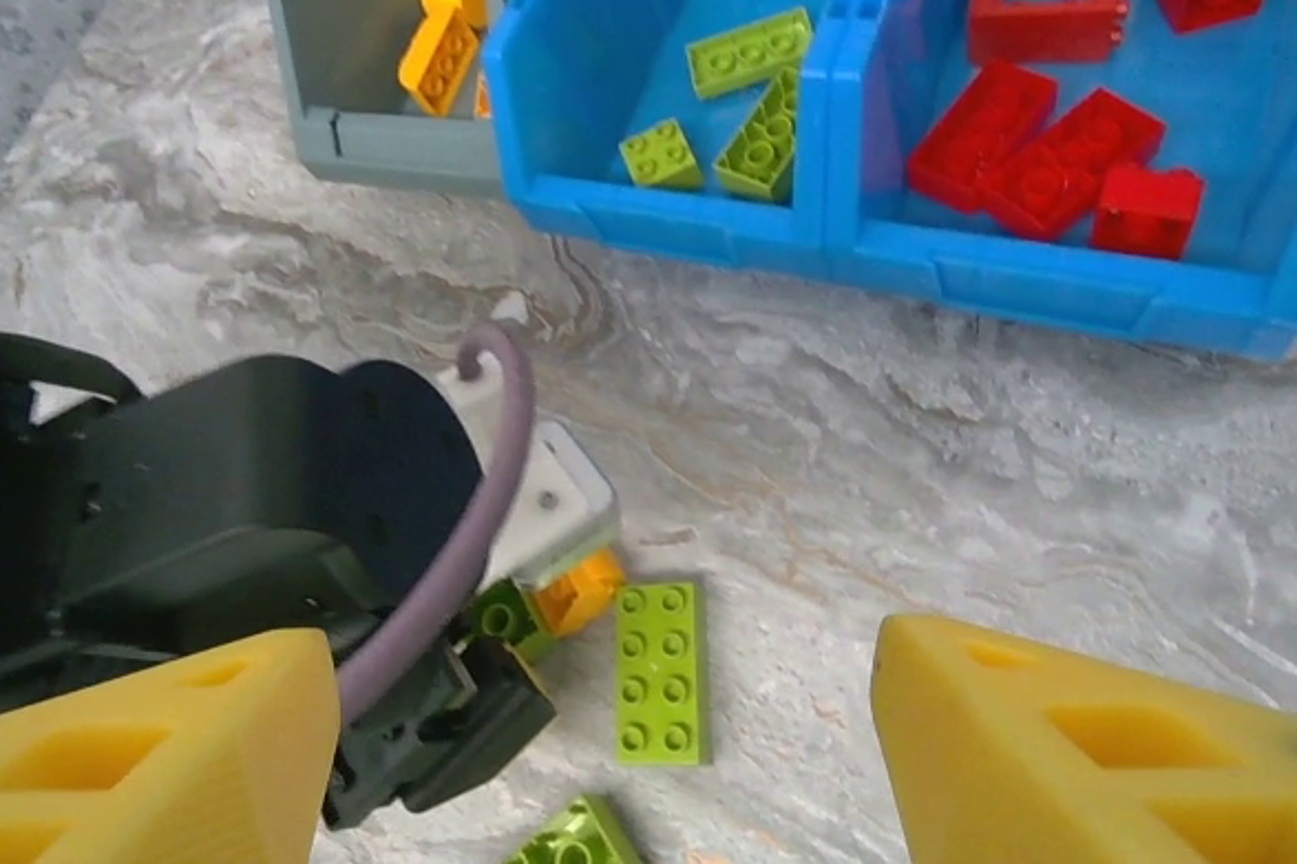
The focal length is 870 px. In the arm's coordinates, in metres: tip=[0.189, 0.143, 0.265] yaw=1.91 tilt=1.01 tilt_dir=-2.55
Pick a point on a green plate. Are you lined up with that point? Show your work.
Green plate: at (659, 668)
Spot straight below the gripper: (865, 769)
Offset right in the image ≈ -0.067 m
Offset up in the image ≈ 0.035 m
Image right, in the arm's axes = (cos(yaw), sin(yaw)) = (cos(1.91), sin(1.91)) = (-0.333, 0.943)
Image up, in the arm's axes = (-sin(yaw), cos(yaw)) = (-0.943, -0.333)
Move = offset right × image right + offset up × image up = -0.067 × (-0.333, 0.943) + 0.035 × (-0.943, -0.333) = (-0.011, -0.075) m
Goal = tip + move = (0.189, 0.143) + (-0.011, -0.075) = (0.178, 0.068) m
Distance to move = √((-0.011)² + (-0.075)²) = 0.076 m
Lined up (within 0.02 m)? 0.076 ≥ 0.02, so no
